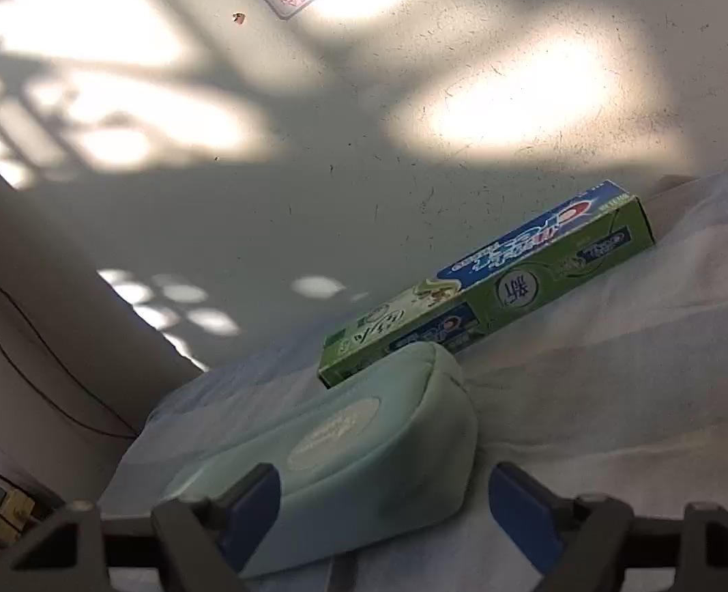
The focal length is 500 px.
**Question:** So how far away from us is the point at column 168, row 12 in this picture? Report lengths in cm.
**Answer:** It's about 28.7 centimetres away.

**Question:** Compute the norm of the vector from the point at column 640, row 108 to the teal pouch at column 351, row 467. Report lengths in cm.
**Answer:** Roughly 25.2 centimetres in a straight line.

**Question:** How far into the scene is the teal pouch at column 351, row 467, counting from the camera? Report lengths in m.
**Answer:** 0.179 metres.

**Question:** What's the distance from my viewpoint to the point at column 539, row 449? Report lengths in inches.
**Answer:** Close to 7.3 inches.

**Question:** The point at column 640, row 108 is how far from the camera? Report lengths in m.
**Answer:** About 0.252 metres from the camera.

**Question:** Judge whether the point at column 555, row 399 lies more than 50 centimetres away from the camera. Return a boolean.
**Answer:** false

